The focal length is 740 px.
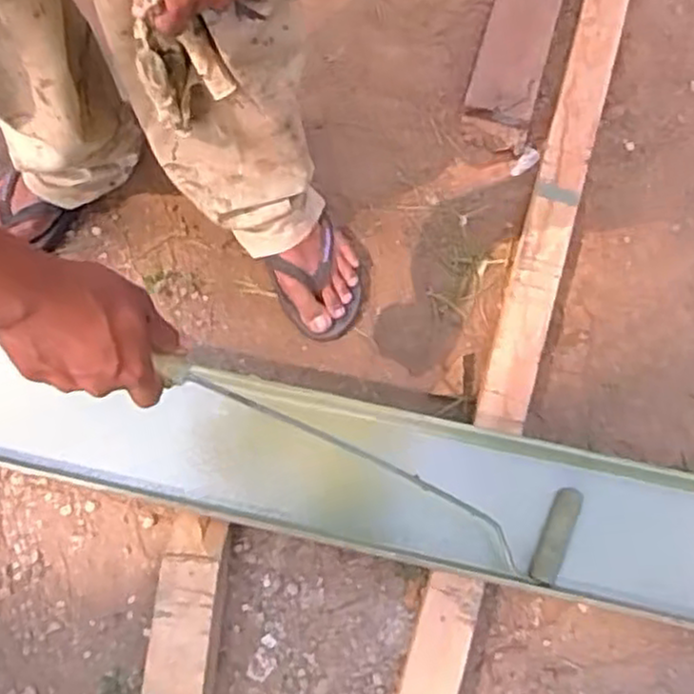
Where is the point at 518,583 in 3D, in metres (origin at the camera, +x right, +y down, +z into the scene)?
(0.176, 0.241, 0.770)

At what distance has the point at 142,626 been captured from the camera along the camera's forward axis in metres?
0.871

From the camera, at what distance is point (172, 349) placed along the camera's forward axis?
1.857 feet

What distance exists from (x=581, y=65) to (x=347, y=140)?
0.334 m

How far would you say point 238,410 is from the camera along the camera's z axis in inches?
45.84

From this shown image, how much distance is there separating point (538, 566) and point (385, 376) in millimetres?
285

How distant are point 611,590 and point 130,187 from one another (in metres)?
0.767

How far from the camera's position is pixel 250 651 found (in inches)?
33.83

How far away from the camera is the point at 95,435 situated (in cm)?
86.1

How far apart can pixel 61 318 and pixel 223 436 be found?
672 millimetres

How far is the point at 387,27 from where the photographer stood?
3.506 feet

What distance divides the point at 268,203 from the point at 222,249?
134 mm

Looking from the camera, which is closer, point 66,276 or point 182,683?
point 66,276

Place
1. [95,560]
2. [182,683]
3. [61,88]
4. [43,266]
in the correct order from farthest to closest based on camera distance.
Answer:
1. [95,560]
2. [182,683]
3. [61,88]
4. [43,266]

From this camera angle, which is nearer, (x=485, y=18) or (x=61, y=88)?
(x=61, y=88)

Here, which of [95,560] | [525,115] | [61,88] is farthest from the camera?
[525,115]

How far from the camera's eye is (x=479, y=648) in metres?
0.864

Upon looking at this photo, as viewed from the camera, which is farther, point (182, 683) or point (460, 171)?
point (460, 171)

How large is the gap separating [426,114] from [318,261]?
0.917ft

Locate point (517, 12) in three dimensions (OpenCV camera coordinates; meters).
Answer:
(0.245, -0.480, 1.034)

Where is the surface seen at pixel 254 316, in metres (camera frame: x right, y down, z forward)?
(-0.118, -0.040, 0.956)

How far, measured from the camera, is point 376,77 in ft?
3.422

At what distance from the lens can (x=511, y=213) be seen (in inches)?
38.52
